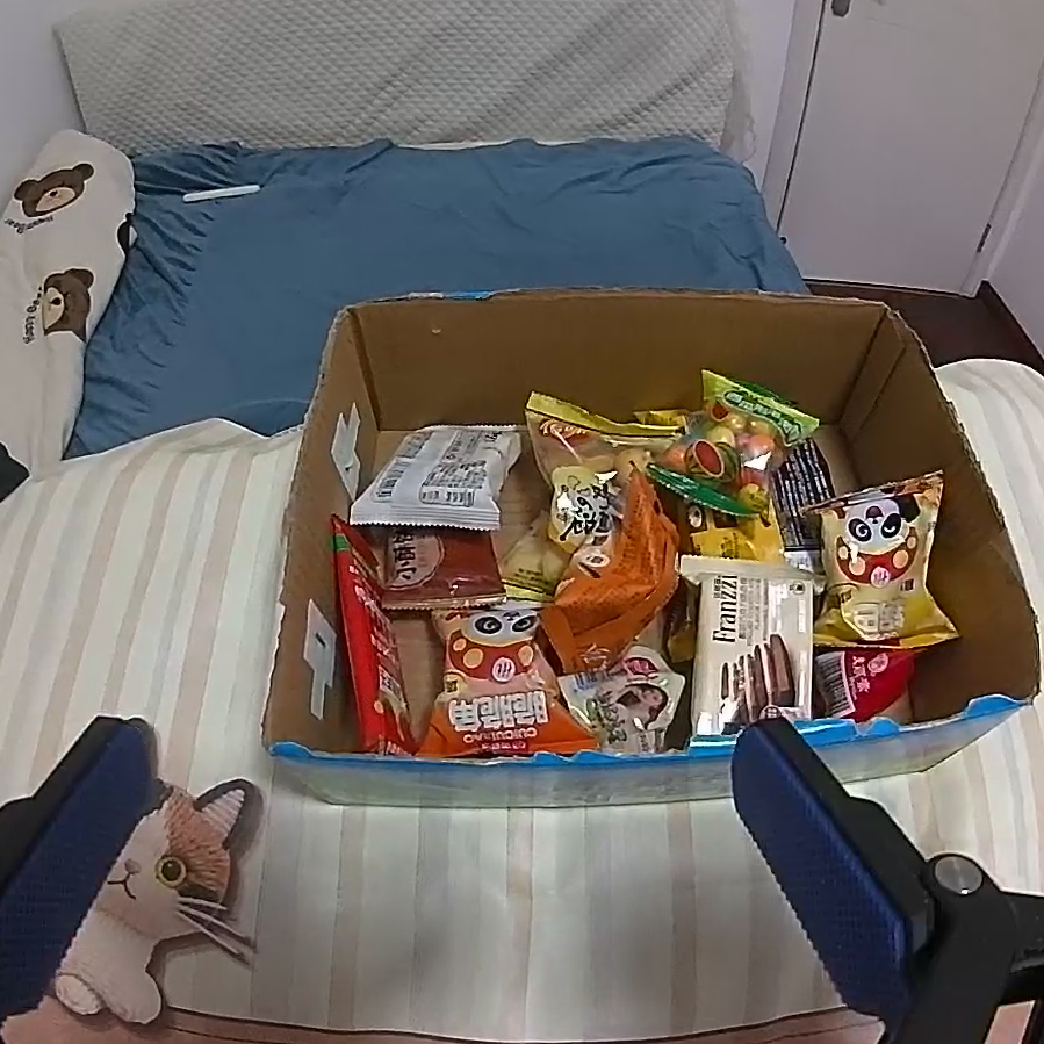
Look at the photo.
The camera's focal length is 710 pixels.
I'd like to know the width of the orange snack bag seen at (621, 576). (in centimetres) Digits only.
5.0

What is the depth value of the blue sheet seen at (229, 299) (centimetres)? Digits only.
113.2

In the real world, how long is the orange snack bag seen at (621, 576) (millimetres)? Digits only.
92

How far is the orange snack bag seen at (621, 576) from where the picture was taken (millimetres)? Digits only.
322

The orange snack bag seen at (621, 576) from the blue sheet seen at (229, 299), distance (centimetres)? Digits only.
100.2

